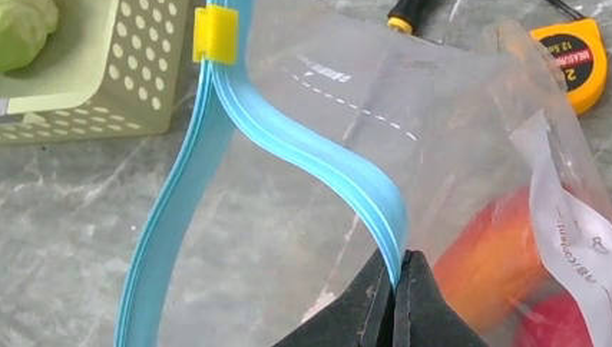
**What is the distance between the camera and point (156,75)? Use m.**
Depth: 0.451 m.

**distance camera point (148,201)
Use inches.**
It's roughly 18.1 in from the lens.

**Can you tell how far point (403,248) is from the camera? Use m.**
Maybe 0.126 m.

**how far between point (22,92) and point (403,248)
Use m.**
roughly 0.476 m

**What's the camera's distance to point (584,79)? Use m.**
0.343 m from the camera.

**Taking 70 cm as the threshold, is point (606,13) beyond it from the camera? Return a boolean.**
False

